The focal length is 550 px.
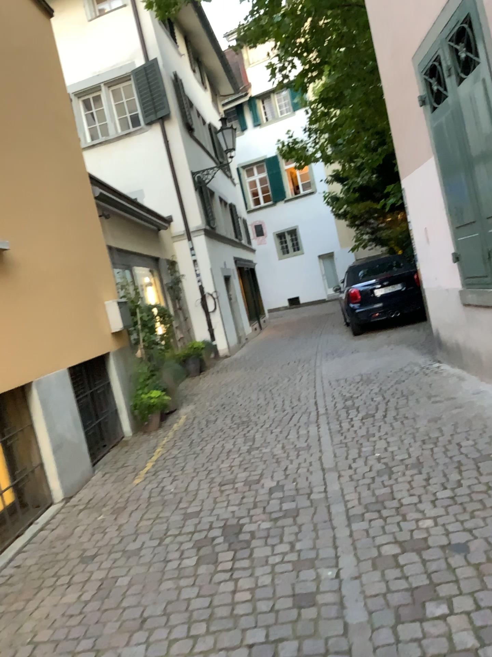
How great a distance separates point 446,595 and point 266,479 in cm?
184

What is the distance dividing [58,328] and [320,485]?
2.70 metres

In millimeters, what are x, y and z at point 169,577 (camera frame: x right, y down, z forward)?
(-383, 1293, 2777)

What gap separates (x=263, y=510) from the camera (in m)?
3.37

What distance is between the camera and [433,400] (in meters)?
4.85

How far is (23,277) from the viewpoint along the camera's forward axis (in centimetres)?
437

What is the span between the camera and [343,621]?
2.15 meters

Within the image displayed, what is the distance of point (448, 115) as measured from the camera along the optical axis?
14.6 feet

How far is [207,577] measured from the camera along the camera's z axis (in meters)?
2.70

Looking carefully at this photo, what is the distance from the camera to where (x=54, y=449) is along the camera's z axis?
4391 mm

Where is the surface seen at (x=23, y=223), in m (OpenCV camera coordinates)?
(-1.88, -0.83, 4.66)

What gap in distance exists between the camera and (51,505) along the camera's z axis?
14.2ft

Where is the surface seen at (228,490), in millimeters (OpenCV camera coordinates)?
(-117, 1184, 3857)

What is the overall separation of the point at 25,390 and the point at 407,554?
300 cm

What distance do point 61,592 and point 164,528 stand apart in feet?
2.38

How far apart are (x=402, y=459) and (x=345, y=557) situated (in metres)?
1.20

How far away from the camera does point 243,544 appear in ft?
9.77
